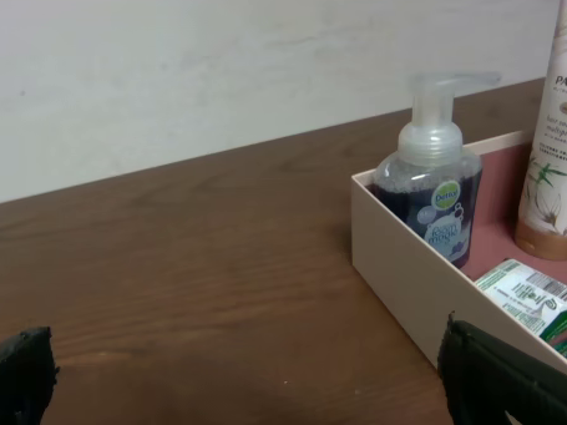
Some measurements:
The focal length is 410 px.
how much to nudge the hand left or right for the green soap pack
Right: 20.0 centimetres.
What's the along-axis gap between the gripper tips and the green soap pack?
Approximately 13.5 centimetres.
